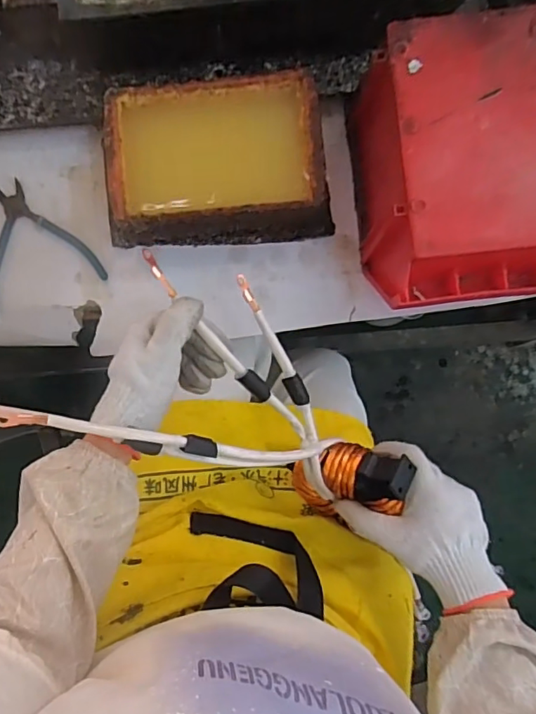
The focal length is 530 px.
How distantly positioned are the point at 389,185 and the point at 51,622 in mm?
464

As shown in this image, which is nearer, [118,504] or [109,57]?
[118,504]

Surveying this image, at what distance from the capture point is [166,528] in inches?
19.70

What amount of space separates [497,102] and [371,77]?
109 millimetres

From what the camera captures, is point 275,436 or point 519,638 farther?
point 275,436

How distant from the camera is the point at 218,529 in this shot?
512 millimetres

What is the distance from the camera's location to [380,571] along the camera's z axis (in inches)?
21.00

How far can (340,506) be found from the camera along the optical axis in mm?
481

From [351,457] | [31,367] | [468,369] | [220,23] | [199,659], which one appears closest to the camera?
[199,659]

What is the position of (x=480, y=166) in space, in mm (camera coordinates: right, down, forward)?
(168, -149, 483)

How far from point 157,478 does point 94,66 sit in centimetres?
44.7

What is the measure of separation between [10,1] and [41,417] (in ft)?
1.400

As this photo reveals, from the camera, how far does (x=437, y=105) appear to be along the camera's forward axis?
0.499 meters

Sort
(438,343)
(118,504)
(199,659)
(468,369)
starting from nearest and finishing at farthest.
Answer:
(199,659) < (118,504) < (438,343) < (468,369)

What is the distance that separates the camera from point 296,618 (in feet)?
1.226

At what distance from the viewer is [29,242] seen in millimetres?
556

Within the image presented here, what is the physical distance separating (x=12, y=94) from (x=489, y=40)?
0.471 metres

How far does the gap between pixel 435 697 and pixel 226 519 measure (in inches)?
9.28

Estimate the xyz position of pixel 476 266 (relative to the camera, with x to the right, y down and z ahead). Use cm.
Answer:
(17.8, -7.3, 50.4)

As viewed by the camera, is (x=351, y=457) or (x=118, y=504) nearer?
(x=118, y=504)

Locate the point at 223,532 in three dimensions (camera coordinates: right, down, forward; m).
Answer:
(-0.046, 0.179, 0.512)

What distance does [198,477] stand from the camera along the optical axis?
544mm

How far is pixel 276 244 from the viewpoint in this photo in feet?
1.914
